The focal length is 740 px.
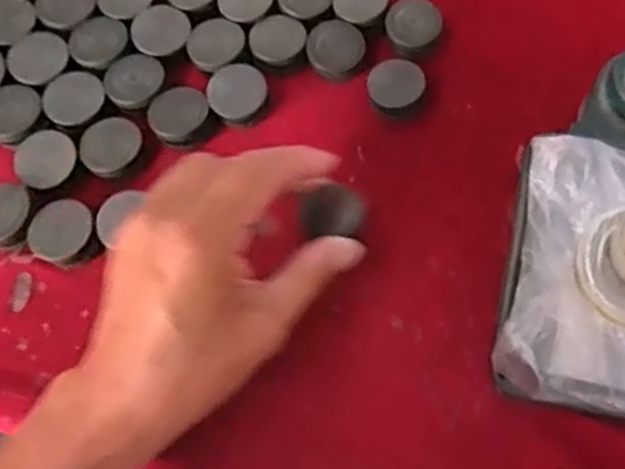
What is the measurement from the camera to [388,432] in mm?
373

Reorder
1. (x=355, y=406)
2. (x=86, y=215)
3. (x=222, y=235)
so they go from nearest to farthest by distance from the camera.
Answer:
(x=222, y=235), (x=355, y=406), (x=86, y=215)

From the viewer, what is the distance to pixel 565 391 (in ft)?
1.108

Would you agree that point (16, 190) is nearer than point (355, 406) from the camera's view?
No

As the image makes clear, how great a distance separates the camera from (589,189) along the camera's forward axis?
13.93 inches

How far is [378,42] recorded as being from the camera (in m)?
0.439

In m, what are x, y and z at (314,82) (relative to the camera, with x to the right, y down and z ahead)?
(0.003, -0.090, 0.435)

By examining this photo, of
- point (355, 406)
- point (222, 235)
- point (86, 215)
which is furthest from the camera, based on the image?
point (86, 215)

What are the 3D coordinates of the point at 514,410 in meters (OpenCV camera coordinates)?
(0.102, 0.088, 0.365)

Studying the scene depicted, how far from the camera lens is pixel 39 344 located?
413 millimetres

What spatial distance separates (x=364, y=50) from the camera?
0.428 metres

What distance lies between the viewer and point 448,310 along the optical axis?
15.24 inches

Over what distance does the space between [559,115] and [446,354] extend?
0.509 ft

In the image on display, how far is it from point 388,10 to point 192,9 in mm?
116

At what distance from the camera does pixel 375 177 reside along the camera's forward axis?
419 millimetres

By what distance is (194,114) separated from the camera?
1.408 ft

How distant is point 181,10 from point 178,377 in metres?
0.232

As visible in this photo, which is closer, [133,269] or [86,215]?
[133,269]

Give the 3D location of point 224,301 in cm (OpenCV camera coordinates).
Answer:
(-3.4, 2.7, 31.6)

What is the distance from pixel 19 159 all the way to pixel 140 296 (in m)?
0.152

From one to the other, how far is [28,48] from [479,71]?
0.862ft

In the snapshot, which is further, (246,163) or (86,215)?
(86,215)

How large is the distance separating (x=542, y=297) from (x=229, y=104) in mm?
205
